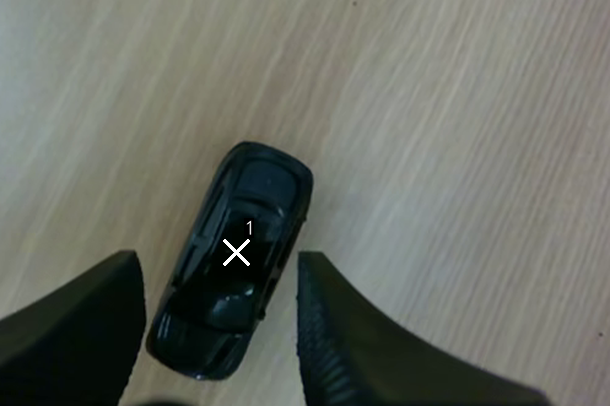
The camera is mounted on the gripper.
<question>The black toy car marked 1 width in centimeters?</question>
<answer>2.6</answer>
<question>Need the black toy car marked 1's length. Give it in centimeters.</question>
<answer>6.6</answer>
